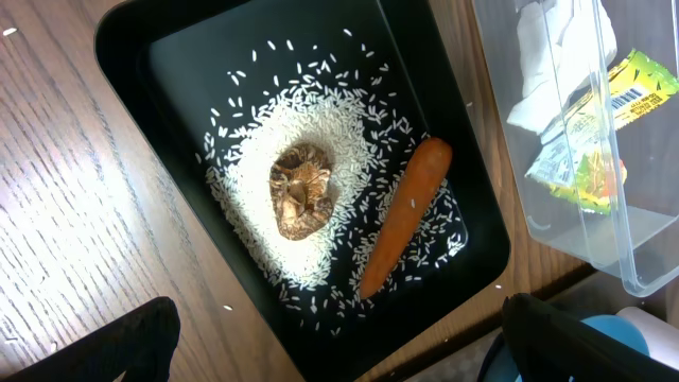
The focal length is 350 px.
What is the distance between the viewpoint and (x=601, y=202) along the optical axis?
24.0cm

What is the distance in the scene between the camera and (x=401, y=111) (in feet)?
0.87

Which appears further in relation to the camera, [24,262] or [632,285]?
[632,285]

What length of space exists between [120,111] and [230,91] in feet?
0.22

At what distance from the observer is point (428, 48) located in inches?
9.24

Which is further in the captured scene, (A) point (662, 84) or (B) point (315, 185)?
(A) point (662, 84)

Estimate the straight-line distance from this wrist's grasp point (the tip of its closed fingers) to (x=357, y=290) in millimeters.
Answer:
191

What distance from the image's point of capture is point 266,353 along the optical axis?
269 mm

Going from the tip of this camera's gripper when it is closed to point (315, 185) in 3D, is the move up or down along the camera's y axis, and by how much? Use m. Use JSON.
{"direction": "up", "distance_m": 0.038}

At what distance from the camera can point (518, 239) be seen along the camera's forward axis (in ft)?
1.09

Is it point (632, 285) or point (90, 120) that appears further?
point (632, 285)

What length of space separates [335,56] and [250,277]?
0.552ft

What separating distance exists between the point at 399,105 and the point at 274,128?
0.318ft

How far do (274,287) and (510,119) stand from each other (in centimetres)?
23.7

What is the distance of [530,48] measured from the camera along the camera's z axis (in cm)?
24.2

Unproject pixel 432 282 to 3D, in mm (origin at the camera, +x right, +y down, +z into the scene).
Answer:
(79, 79, 301)

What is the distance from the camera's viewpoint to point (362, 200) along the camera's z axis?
267mm

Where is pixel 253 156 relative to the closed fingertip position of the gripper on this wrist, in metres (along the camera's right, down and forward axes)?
(-0.060, -0.058, 0.140)

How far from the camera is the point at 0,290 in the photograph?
208 millimetres

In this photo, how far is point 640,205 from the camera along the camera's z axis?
0.33 meters

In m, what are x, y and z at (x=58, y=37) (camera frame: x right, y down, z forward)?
(-0.160, -0.087, 0.192)

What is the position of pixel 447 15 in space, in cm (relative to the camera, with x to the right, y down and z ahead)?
(8.1, -13.6, 26.5)

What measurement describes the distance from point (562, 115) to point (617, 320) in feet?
0.77

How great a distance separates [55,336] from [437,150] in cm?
28.6

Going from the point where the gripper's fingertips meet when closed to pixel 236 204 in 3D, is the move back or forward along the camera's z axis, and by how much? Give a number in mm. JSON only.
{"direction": "forward", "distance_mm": 142}
